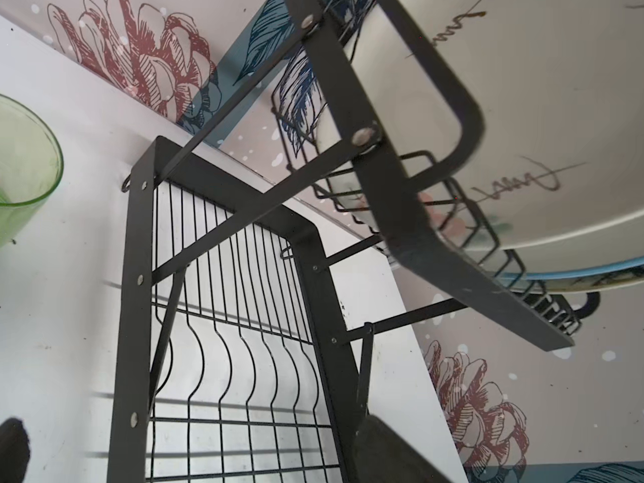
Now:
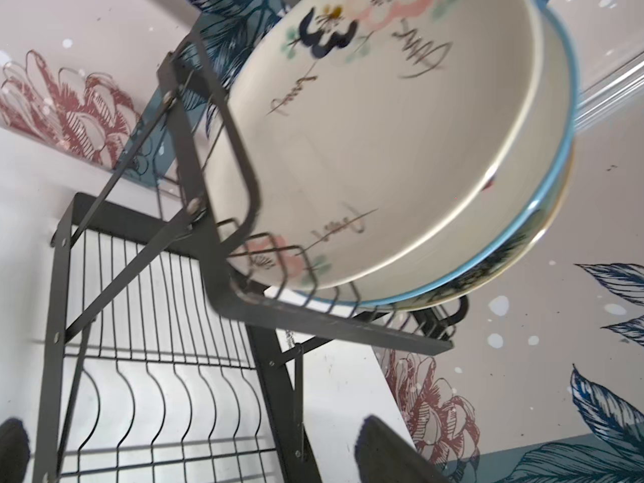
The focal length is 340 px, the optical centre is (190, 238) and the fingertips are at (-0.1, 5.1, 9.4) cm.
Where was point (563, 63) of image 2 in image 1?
out of view
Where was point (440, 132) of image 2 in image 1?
out of view
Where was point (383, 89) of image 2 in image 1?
[595, 22]
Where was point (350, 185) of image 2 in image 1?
[530, 140]
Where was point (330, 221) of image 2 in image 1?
[502, 177]
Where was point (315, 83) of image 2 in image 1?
[482, 19]
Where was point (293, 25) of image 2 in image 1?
out of view
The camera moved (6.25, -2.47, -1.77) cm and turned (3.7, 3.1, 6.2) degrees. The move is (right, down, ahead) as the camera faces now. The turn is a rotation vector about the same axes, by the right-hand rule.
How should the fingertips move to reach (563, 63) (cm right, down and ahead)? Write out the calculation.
In image 1: out of view, so can't triangulate
Depth ~ 15.2 cm
Right of the camera ~ 16.8 cm
Down from the camera ~ -7.3 cm
Offset = (right, down, depth) - fingertips = (16.8, -7.3, 15.2) - (-0.1, 5.1, 9.4) = (16.9, -12.4, 5.8) cm
Between the fingers? no
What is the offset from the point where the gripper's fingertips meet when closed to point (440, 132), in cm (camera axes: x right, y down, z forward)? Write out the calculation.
In image 1: out of view, so can't triangulate
Depth ~ 16.2 cm
Right of the camera ~ 12.0 cm
Down from the camera ~ -4.7 cm
Offset = (right, down, depth) - fingertips = (12.0, -4.7, 16.2) - (-0.1, 5.1, 9.4) = (12.1, -9.8, 6.8) cm
Between the fingers? no
